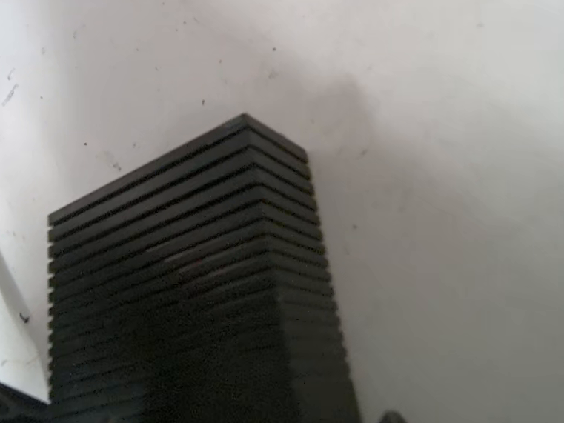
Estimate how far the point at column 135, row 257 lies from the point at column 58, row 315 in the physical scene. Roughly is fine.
3 cm.
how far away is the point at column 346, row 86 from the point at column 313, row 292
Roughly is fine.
5 cm.
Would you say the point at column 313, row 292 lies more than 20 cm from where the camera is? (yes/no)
No.
